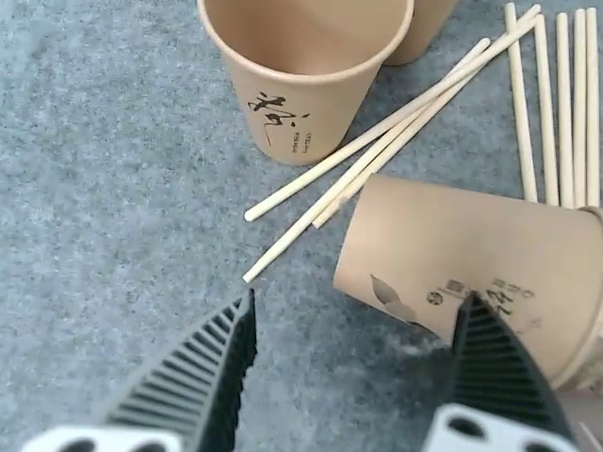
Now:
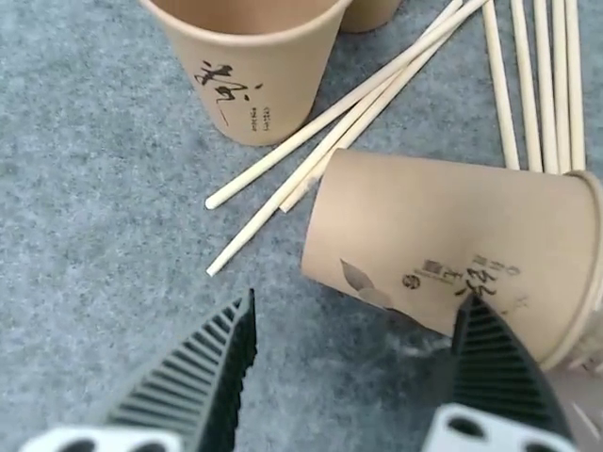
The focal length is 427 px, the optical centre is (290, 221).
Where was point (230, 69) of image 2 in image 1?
[283, 100]
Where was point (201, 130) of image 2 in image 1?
[243, 148]
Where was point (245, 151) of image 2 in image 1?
[283, 169]
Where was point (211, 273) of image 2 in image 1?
[247, 280]
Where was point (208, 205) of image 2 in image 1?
[247, 217]
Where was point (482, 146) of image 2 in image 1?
[503, 176]
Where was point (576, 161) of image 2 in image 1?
[591, 196]
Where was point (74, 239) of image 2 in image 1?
[124, 241]
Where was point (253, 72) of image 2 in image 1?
[303, 104]
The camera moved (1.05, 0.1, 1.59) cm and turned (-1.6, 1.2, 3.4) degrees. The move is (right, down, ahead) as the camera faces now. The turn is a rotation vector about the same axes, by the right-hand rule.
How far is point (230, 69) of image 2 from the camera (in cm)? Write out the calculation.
In image 1: (283, 100)
Lens distortion: small
Corrected for the turn = (283, 100) rotated by (1.6, -1.2, -3.4) degrees = (266, 88)
Shift in x = 266 - 230 = 36 px
Pixels from centre = 266 - 290 = -24 px
Depth = (focal length × move right - pixels from centre × move ahead) / shift = (427 × 1.05 - (-24) × 1.59) / 36 = (448.35 - (-38.16)) / 36 = 486.51 / 36 = 13.5 cm
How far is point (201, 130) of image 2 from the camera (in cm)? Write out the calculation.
In image 1: (243, 148)
Lens distortion: small
Corrected for the turn = (243, 148) rotated by (1.6, -1.2, -3.4) degrees = (229, 139)
Shift in x = 229 - 201 = 28 px
Pixels from centre = 229 - 290 = -61 px
Depth = (focal length × move right - pixels from centre × move ahead) / shift = (427 × 1.05 - (-61) × 1.59) / 28 = (448.35 - (-96.99)) / 28 = 545.34 / 28 = 19.5 cm
